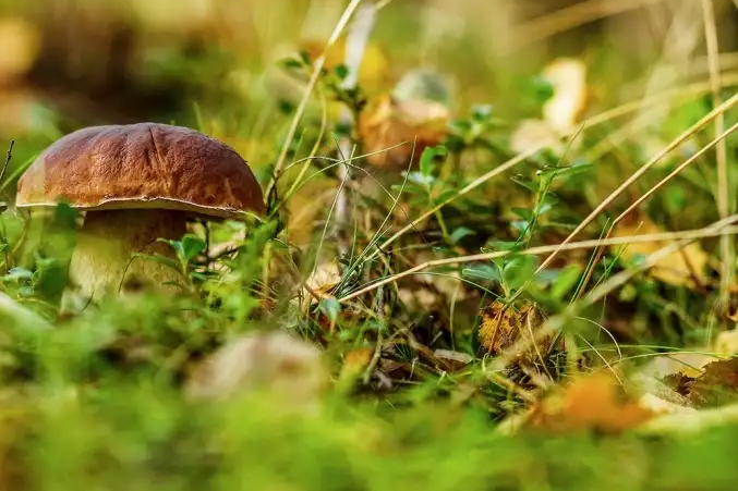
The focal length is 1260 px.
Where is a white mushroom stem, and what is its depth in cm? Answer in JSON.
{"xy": [120, 247], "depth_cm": 49.3}
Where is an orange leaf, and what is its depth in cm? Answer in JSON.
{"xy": [590, 408], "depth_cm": 38.1}
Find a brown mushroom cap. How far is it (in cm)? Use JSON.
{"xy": [143, 173], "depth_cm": 46.2}
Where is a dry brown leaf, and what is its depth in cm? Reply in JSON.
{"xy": [261, 370], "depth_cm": 37.9}
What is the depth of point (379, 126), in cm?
59.1
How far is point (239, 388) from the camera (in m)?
0.375
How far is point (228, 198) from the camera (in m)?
0.468
